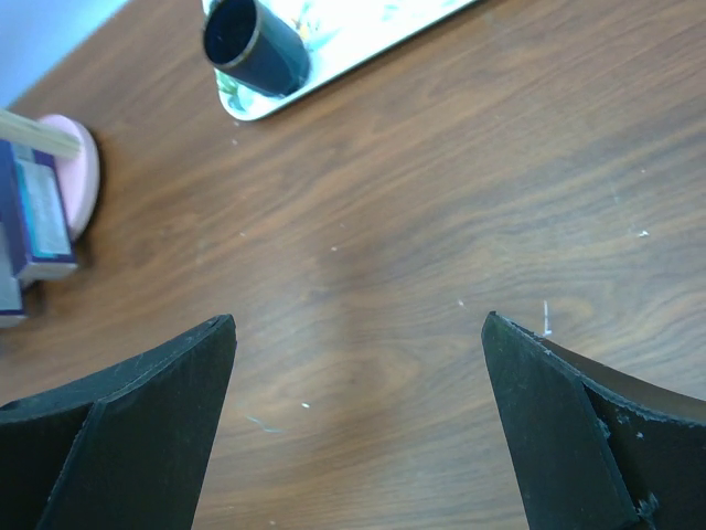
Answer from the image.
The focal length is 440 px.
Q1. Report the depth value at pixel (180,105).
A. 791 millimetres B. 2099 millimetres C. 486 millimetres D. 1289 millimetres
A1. C

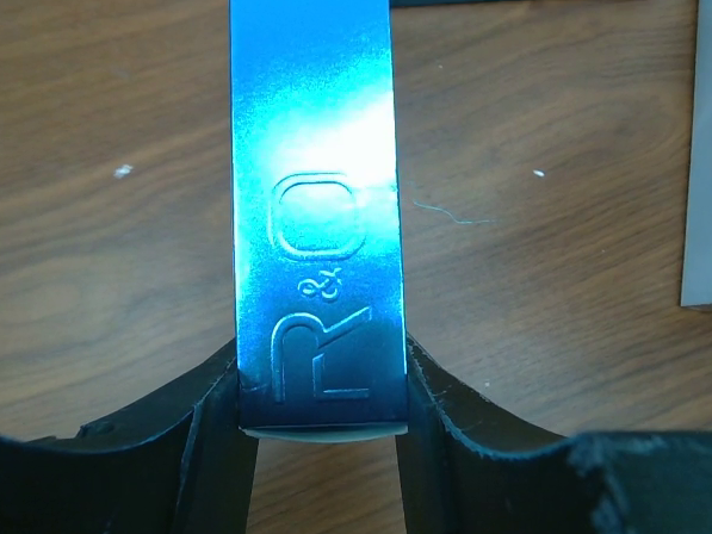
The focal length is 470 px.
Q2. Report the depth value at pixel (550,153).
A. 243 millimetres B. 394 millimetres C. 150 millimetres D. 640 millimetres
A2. A

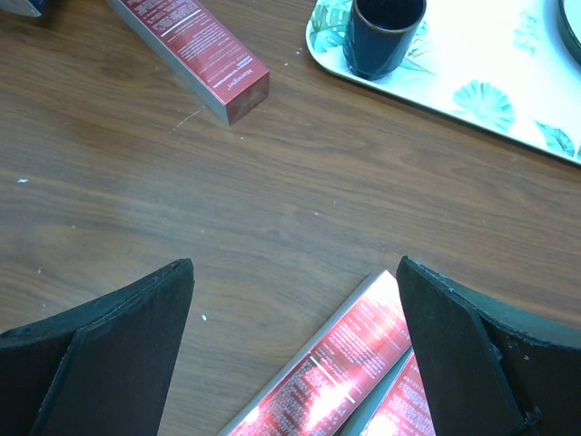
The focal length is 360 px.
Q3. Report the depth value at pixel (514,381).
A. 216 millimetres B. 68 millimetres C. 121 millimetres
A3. B

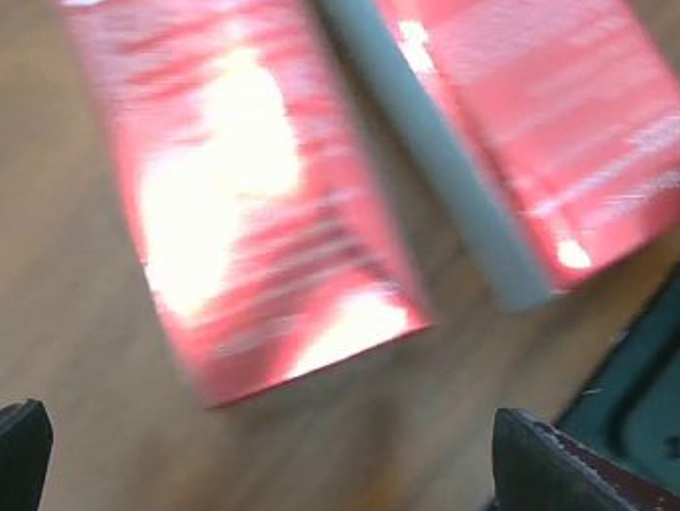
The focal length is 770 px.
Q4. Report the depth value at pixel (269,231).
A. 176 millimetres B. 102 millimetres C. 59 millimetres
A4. A

